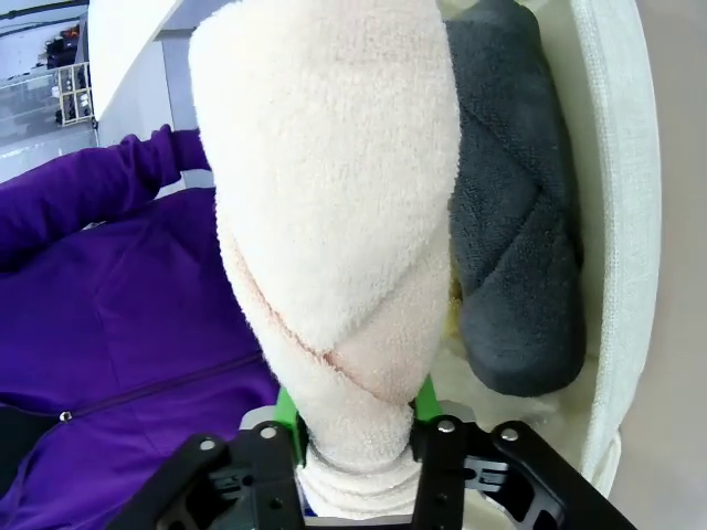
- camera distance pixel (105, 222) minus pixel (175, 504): 14.7in
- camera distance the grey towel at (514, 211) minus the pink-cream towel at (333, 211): 4.0in
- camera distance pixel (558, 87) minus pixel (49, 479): -4.3in
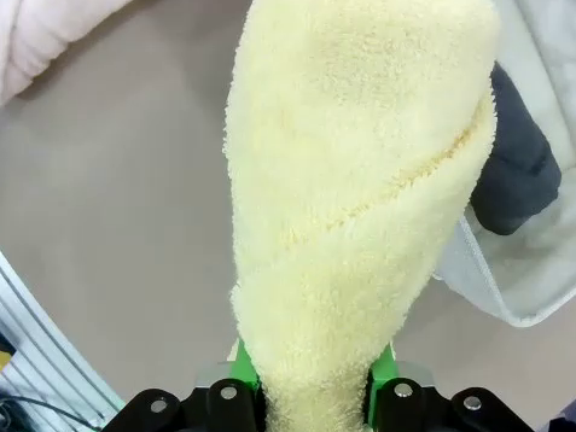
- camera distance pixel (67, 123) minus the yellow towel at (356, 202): 8.8in
